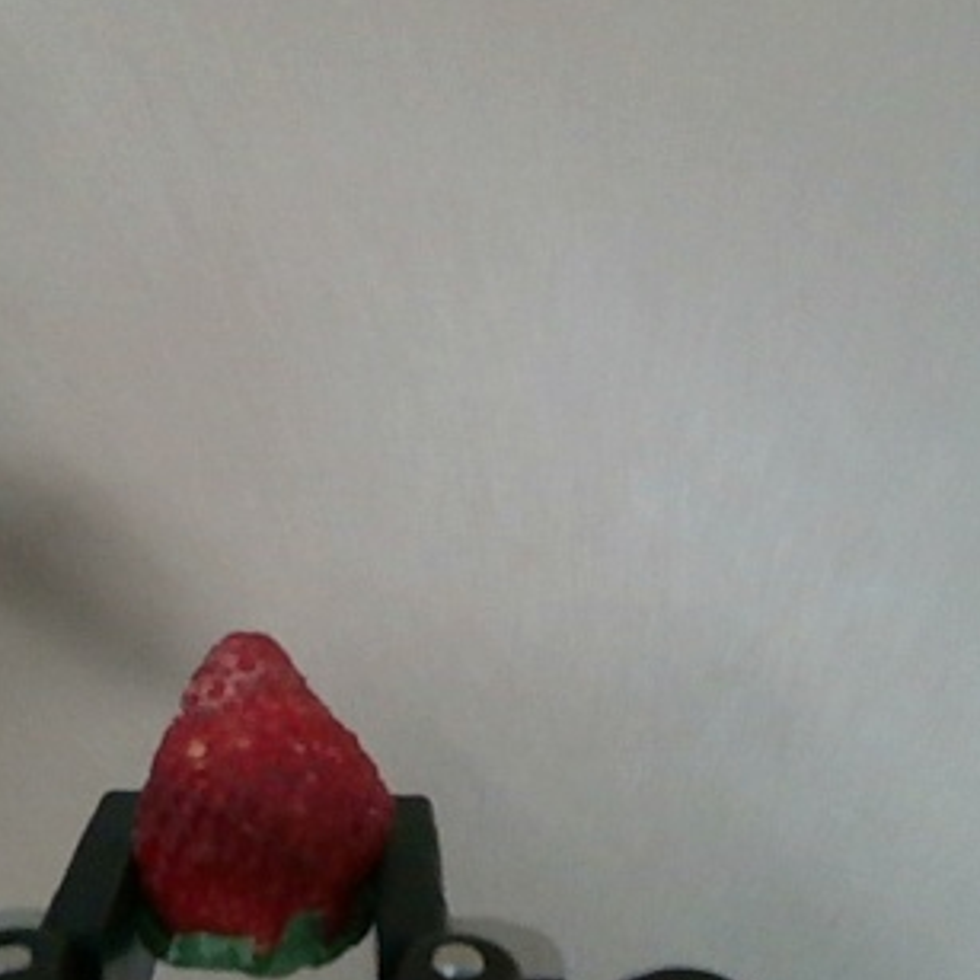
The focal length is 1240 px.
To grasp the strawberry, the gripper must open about three centimetres.
